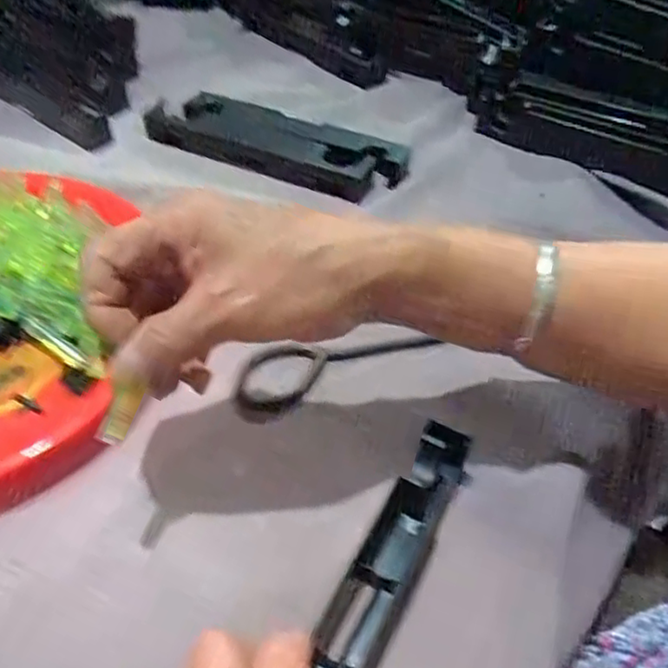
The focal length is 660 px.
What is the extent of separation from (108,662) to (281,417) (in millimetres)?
142

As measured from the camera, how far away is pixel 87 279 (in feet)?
0.880

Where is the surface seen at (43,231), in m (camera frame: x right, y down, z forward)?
(-0.181, -0.064, 0.413)

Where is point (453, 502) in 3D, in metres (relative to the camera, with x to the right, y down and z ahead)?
(0.060, 0.085, 0.335)

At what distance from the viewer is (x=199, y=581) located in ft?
1.001

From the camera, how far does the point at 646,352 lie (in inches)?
11.83

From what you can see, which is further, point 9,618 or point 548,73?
point 548,73

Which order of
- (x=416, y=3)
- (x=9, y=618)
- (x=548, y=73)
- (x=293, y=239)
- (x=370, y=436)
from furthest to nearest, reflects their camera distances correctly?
(x=416, y=3) → (x=548, y=73) → (x=370, y=436) → (x=9, y=618) → (x=293, y=239)

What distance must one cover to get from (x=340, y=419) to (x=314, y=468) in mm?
33

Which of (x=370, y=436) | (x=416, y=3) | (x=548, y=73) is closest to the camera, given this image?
(x=370, y=436)

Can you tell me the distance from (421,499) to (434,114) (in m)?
0.379

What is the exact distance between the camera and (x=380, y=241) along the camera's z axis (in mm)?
264

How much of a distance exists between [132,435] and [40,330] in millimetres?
92

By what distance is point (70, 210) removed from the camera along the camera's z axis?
43.6cm

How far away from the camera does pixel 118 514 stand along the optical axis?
0.321 metres

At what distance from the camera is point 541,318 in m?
0.294

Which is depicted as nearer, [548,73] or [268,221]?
[268,221]

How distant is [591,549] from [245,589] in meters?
0.184

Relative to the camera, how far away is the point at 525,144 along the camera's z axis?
565mm

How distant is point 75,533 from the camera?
1.028 feet

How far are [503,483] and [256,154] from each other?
1.039ft

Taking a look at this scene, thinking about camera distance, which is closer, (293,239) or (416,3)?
(293,239)

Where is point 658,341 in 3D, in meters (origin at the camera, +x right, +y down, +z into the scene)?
(0.145, 0.003, 0.297)
